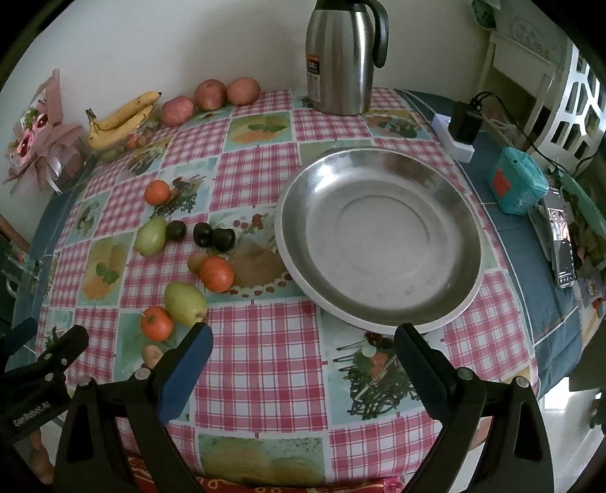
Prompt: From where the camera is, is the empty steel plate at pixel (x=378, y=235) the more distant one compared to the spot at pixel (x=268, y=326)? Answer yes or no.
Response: Yes.

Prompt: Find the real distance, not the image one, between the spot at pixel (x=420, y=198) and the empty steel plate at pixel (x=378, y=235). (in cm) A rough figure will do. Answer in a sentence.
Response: Measured in 3D, the distance from the spot at pixel (x=420, y=198) to the empty steel plate at pixel (x=378, y=235) is 9 centimeters.

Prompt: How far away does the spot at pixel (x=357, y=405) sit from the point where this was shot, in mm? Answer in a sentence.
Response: Looking through the camera, the spot at pixel (x=357, y=405) is about 168 millimeters away.

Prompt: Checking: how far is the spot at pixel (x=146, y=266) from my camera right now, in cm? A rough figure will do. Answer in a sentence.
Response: The spot at pixel (x=146, y=266) has a depth from the camera of 25 centimeters.

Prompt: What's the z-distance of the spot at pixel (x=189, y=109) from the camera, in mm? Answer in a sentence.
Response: The camera sees the spot at pixel (x=189, y=109) at a depth of 394 millimeters.

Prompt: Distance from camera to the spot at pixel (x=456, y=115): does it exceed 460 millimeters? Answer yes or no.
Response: No.

